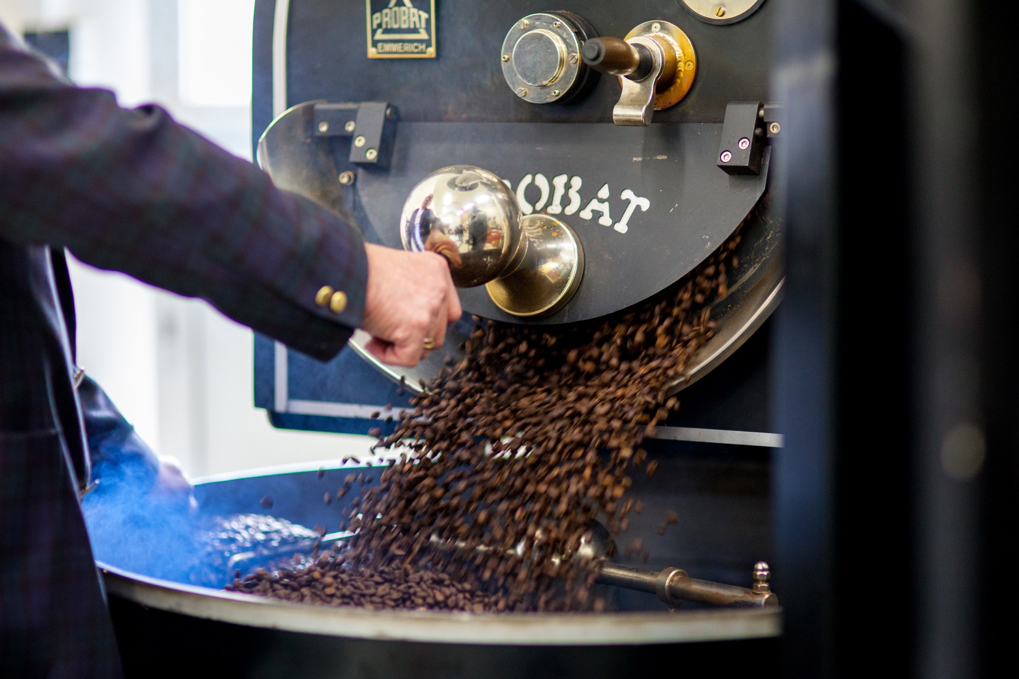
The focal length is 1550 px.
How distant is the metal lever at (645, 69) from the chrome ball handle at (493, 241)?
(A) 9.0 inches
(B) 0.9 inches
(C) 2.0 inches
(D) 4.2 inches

(A)

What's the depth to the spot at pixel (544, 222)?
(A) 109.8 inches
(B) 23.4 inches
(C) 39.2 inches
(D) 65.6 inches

(D)

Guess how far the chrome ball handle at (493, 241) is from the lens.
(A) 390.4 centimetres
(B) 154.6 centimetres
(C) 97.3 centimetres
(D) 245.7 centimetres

(B)

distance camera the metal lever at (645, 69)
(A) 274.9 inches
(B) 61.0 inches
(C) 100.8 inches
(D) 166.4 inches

(B)

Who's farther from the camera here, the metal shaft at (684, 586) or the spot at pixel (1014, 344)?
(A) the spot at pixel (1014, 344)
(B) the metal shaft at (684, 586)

(B)

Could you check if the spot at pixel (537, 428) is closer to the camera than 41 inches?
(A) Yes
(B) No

(B)

